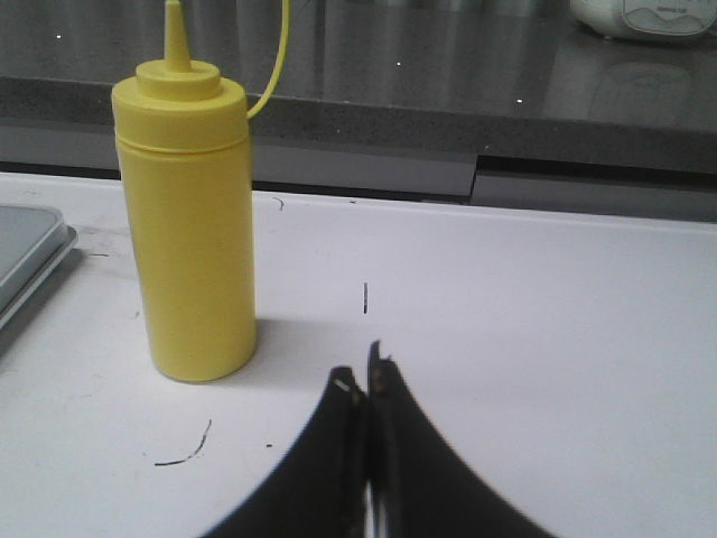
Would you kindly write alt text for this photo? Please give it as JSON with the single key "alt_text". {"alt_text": "A yellow squeeze bottle stands on a marked white table, with a dark gripper in the foreground and a dark glossy surface behind."}
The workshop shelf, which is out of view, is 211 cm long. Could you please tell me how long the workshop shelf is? 211 cm
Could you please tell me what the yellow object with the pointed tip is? A squeeze bottle
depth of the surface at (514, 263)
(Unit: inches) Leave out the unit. 18.3
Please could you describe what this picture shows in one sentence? A dark gripper reaches over a white tabletop with black marks, where a yellow squeeze bottle stands on the left in front of a dark, shiny surface.
